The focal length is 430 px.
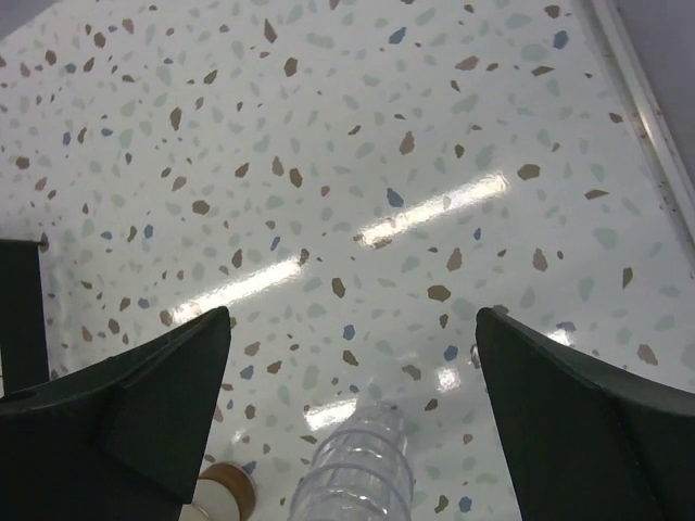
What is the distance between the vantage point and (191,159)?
0.461m

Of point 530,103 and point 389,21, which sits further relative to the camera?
point 389,21

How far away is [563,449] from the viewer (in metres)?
0.088

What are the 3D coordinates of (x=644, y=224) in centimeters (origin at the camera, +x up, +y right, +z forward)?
(3.7, 24.8, 36.3)

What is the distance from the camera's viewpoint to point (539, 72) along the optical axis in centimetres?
37.8

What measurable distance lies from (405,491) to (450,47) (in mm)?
380

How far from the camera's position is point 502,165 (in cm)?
38.8

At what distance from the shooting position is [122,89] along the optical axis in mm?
479

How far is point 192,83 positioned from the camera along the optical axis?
458mm

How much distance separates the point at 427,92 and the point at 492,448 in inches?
13.36

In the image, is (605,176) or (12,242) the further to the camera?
(12,242)

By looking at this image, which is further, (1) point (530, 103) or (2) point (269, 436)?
(2) point (269, 436)

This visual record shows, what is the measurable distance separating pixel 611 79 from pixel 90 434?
0.444m

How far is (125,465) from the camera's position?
3.24 inches

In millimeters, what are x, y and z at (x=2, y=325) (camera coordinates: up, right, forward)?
(-61, -369, 441)

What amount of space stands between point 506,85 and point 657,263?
204 millimetres

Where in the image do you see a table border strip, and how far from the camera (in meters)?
(641, 87), 0.369 meters

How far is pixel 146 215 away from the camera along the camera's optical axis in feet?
1.563
